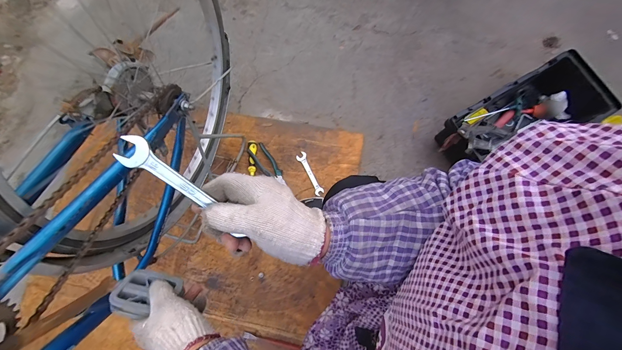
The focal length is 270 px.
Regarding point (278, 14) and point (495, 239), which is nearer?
point (495, 239)

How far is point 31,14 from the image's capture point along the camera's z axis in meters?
1.072

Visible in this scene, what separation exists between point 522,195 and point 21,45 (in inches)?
65.01

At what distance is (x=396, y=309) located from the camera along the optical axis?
0.284 metres

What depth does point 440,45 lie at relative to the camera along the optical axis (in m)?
1.022

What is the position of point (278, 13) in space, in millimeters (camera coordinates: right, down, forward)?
(-128, -636, 1043)

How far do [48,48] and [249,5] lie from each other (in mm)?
706

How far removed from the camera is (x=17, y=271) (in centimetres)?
31.9

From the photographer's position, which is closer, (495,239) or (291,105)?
(495,239)

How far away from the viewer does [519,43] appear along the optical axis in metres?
0.999

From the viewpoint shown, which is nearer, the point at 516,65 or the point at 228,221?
the point at 228,221

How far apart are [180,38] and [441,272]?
3.835ft

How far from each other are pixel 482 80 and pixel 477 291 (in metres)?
1.015

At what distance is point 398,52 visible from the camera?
3.275 feet

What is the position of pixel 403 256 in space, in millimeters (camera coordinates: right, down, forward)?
(103, 91, 297)

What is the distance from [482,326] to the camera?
0.537 feet

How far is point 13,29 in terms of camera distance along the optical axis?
1.033 metres

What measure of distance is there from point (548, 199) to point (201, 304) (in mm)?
485

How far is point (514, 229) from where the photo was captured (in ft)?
0.591

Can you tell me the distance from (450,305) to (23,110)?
4.749 feet

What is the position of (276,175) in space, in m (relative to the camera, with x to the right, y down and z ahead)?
(-0.114, 0.003, 0.872)

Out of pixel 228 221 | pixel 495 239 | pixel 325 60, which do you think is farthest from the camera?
pixel 325 60

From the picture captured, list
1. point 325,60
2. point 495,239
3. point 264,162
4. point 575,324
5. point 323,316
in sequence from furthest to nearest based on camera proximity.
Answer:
point 325,60 > point 264,162 > point 323,316 > point 495,239 > point 575,324
